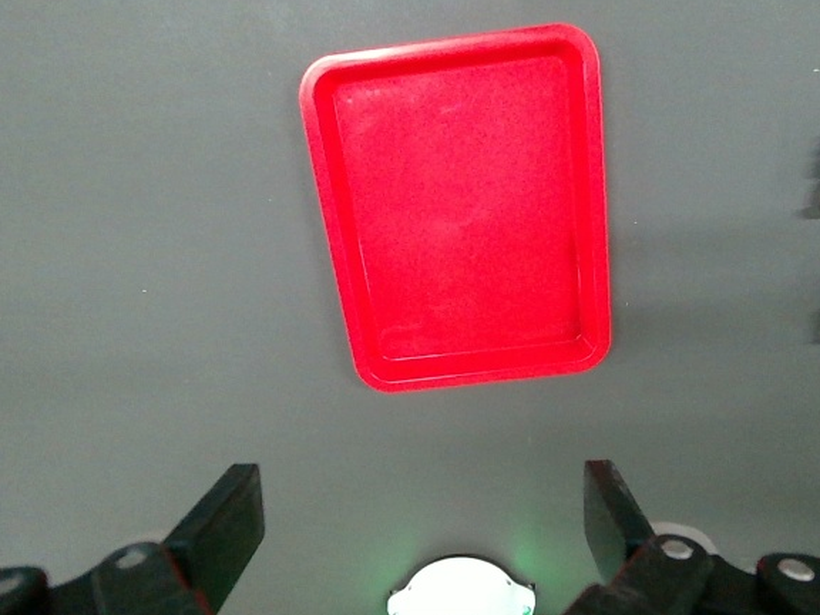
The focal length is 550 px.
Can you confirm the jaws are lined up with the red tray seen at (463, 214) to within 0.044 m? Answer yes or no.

no

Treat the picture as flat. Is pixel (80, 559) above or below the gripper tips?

below

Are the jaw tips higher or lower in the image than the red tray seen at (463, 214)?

lower

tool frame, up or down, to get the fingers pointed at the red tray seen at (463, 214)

up

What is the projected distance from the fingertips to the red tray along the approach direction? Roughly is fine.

0.39 m

